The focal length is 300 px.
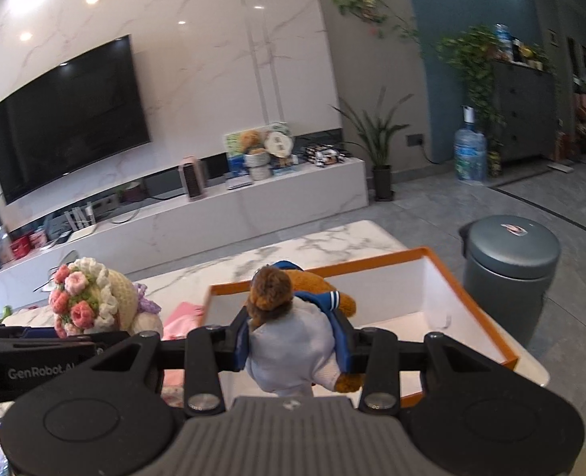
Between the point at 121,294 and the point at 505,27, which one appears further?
the point at 505,27

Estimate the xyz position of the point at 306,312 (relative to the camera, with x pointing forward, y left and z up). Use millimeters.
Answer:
(109, -5, -27)

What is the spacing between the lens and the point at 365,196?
1903mm

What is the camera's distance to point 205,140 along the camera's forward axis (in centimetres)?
176.2

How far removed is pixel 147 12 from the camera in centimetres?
130.5

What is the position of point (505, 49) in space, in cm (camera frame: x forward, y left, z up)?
(185.3, -196.4, 176.1)

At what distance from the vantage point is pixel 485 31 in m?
1.64

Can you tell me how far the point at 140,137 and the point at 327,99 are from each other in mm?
1212

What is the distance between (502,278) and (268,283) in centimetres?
62.8

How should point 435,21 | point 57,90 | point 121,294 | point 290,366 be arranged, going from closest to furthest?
point 290,366
point 121,294
point 57,90
point 435,21

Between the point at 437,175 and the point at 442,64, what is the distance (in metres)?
0.96

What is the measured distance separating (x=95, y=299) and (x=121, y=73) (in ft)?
5.88

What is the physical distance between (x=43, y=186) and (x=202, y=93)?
1267 mm

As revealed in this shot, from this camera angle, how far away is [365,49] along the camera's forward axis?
1788mm

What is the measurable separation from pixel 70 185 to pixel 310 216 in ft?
5.32

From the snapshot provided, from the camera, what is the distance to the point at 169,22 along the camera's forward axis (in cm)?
138.4

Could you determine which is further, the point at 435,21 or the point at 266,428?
the point at 435,21

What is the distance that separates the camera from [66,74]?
122.4 centimetres

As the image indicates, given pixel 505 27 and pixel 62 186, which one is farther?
pixel 505 27

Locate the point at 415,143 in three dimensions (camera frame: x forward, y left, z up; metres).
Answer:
(2.168, -0.964, 0.754)

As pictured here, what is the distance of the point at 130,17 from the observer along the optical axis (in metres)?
1.28

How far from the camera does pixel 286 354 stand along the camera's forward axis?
0.334ft

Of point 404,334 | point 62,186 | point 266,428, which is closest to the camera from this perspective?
point 266,428
